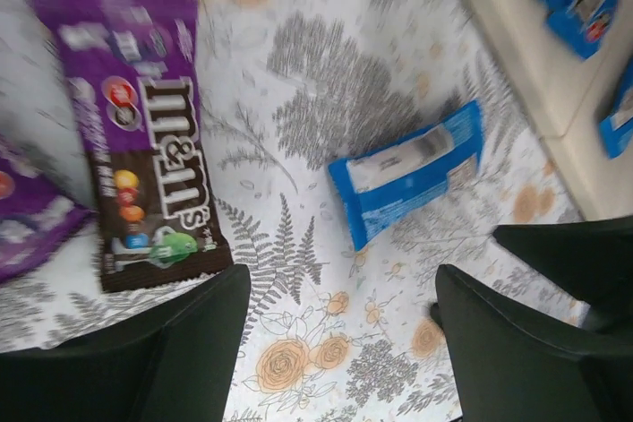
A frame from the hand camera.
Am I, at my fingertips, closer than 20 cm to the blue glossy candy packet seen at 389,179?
yes
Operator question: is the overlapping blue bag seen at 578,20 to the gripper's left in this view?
no
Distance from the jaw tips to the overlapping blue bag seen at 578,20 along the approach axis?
approximately 24.2 cm
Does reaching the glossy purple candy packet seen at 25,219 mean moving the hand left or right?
left
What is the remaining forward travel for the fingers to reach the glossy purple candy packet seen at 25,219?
approximately 1.8 cm
